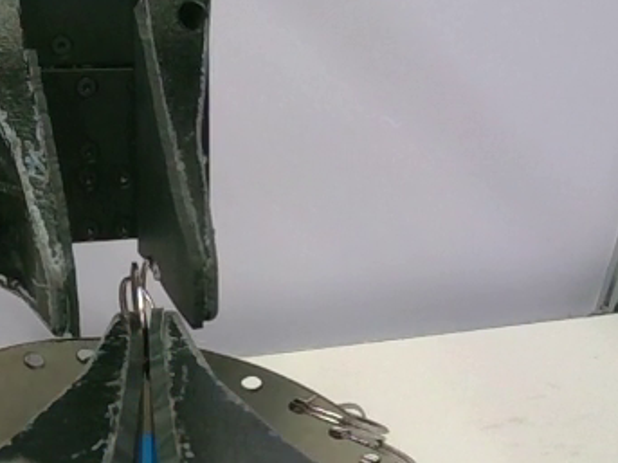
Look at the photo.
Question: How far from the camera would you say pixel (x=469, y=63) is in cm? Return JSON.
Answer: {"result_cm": 83.1}

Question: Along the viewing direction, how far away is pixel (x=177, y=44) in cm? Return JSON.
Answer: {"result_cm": 19.2}

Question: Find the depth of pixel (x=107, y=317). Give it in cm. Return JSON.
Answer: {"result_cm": 83.3}

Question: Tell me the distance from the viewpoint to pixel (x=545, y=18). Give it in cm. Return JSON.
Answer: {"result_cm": 83.3}

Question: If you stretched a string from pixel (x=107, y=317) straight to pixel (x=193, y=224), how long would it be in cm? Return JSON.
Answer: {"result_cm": 70.8}

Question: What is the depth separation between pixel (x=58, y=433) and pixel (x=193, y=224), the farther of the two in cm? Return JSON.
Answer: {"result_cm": 7.8}

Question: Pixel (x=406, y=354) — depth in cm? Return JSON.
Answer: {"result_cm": 88.7}

